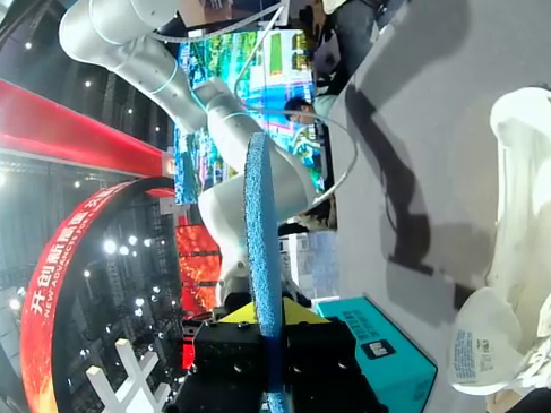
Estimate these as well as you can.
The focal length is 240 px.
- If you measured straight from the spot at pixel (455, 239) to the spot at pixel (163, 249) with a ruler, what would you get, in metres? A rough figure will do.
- ~7.42 metres
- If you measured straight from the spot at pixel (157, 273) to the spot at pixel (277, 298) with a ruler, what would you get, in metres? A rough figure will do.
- ~7.52 metres
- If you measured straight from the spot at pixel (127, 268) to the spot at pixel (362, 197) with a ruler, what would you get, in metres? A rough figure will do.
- ~6.40 metres
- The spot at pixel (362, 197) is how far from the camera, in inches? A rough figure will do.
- ~24 inches
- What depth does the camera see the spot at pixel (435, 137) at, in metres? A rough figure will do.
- ~0.29 metres
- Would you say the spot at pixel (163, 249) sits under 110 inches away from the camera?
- No
